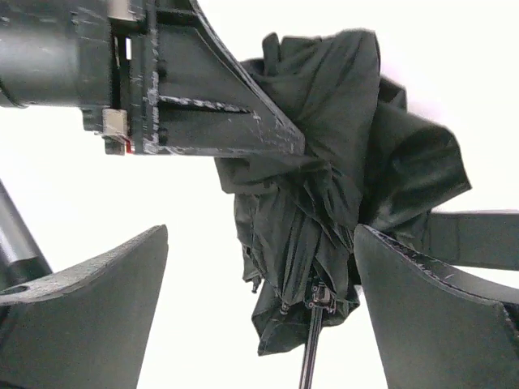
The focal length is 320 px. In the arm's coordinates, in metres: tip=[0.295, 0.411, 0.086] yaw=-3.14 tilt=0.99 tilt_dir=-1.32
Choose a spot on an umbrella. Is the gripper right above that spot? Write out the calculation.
Umbrella: pixel (324, 186)
Where the gripper would land: (271, 230)
Error right in the picture ≈ 0.028 m
Error up in the picture ≈ 0.022 m
Picture right, in the arm's axes = (cos(yaw), sin(yaw)) = (cos(-3.14), sin(-3.14)) = (-1.000, -0.002)
Picture up, in the arm's axes = (-sin(yaw), cos(yaw)) = (0.002, -1.000)
Move = error right × picture right + error up × picture up = 0.028 × (-1.000, -0.002) + 0.022 × (0.002, -1.000) = (-0.028, -0.022) m
New position = tip + move = (0.295, 0.411) + (-0.028, -0.022) = (0.267, 0.389) m
Length of the move = √((-0.028)² + (-0.022)²) = 0.036 m
Lined up (within 0.02 m)? 0.036 ≥ 0.02, so no
